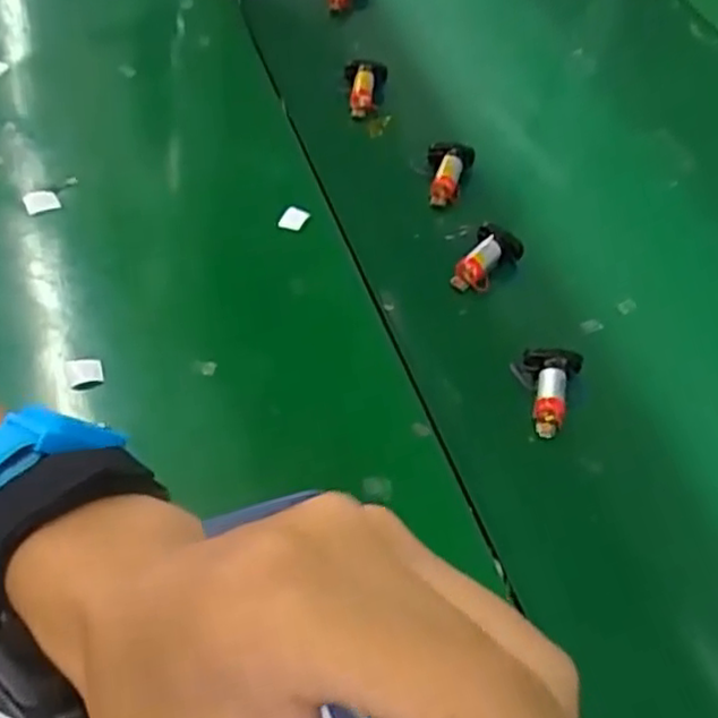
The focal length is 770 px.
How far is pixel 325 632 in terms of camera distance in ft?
0.41

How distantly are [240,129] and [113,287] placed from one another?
0.18 metres

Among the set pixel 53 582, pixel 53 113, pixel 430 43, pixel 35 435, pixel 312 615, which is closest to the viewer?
pixel 312 615

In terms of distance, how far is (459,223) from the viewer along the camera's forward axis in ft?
1.73

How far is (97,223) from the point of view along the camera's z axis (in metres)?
0.49

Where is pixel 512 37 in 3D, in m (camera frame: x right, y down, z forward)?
(0.142, -0.298, 0.711)

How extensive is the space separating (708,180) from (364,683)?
54.7 centimetres

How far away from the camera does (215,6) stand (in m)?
0.63

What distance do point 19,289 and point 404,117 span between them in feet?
1.01

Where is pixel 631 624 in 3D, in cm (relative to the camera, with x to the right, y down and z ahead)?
(19.7, 19.2, 55.4)

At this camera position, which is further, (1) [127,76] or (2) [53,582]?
(1) [127,76]

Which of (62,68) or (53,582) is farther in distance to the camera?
(62,68)

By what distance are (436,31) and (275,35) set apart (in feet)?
0.48

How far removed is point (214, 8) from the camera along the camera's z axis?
63.2cm

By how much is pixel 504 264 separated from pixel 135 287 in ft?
0.78

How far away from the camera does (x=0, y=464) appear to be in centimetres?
23.0

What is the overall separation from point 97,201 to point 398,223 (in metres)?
0.20

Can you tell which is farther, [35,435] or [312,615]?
[35,435]

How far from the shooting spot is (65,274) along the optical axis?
0.46 m

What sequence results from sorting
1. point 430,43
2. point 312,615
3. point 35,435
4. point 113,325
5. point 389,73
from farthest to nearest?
point 430,43
point 389,73
point 113,325
point 35,435
point 312,615

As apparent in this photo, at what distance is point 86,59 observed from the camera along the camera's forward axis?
57.8 centimetres

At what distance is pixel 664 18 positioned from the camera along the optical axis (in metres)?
0.71

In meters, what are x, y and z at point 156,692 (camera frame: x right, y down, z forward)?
(-0.042, 0.069, 0.160)
